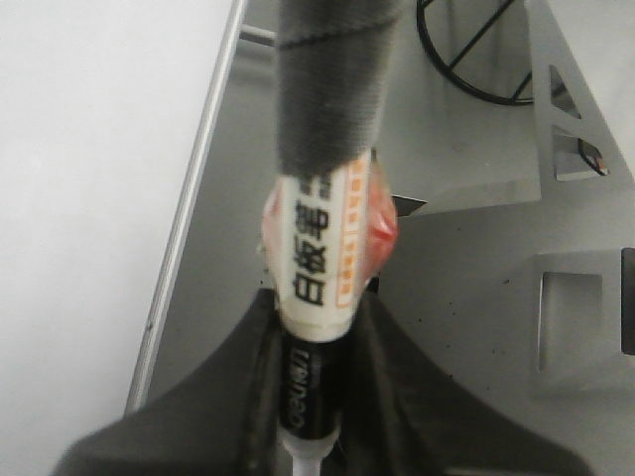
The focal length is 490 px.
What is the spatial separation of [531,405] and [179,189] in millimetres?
411

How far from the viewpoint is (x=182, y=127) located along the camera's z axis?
1.240 feet

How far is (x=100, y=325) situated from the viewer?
1.068 ft

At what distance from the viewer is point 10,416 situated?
0.274 metres

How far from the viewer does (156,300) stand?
1.200 ft

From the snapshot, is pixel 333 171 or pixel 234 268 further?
pixel 234 268

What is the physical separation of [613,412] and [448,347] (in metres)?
0.259

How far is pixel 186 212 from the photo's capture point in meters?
0.384

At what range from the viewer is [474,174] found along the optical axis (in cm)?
148.0

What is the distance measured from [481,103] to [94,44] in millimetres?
1431

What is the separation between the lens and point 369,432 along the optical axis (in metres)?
0.082

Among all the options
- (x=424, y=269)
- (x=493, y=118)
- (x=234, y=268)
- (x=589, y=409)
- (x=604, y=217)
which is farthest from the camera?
(x=493, y=118)

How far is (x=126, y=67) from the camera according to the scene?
1.069 ft

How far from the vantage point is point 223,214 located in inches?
49.35

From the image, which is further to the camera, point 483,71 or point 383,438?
point 483,71

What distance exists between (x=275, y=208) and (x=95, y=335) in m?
0.270

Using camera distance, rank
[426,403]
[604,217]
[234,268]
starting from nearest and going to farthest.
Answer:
[426,403]
[604,217]
[234,268]

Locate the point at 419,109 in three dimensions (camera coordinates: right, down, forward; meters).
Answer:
(0.312, -0.330, 1.509)

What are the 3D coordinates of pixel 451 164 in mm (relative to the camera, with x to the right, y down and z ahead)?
(404, -157, 1476)

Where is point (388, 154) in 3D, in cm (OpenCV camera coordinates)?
(20.9, -18.5, 145.0)

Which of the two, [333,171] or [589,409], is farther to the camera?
[589,409]

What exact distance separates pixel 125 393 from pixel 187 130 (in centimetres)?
19.9

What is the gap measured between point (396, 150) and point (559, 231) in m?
0.933
